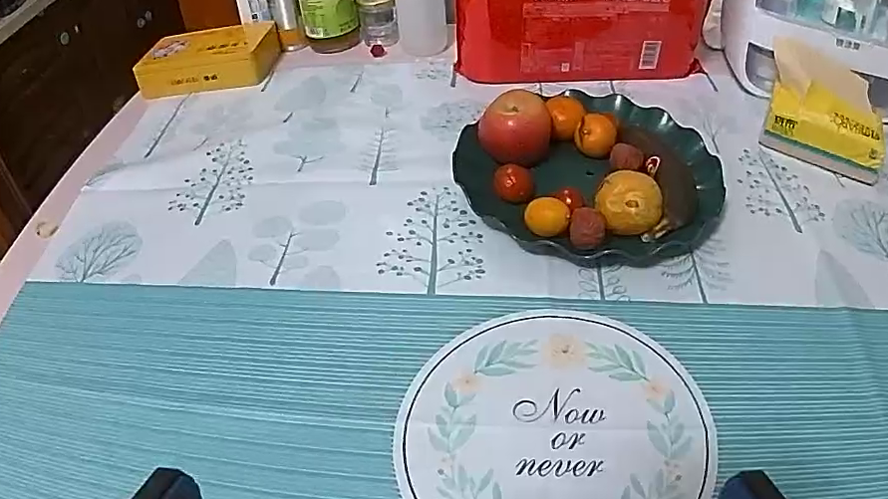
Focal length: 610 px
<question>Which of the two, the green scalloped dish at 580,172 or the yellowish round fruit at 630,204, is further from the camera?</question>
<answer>green scalloped dish</answer>
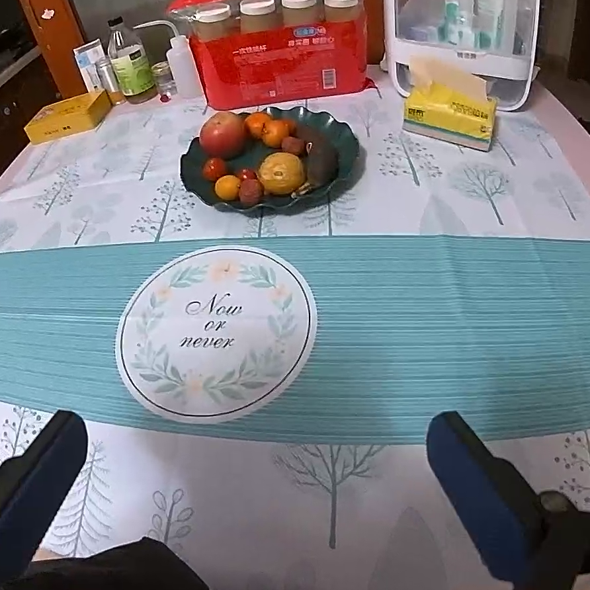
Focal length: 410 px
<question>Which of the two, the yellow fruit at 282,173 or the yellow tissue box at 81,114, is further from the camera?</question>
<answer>yellow tissue box</answer>
